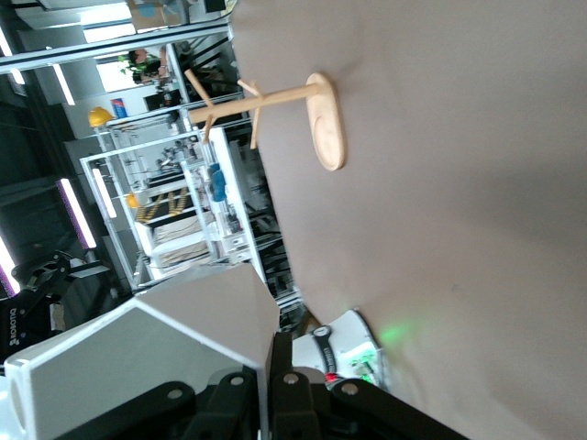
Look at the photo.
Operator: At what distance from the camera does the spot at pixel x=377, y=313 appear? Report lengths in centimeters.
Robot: It's about 94.1 cm away.
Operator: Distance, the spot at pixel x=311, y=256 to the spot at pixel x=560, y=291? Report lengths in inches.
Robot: Roughly 38.9 in.
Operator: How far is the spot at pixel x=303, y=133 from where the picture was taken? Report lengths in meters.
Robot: It's about 1.034 m away.
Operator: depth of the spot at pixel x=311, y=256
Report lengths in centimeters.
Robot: Looks like 136.0 cm.
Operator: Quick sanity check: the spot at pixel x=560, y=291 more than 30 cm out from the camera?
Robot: Yes
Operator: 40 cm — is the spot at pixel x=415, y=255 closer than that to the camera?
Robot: No
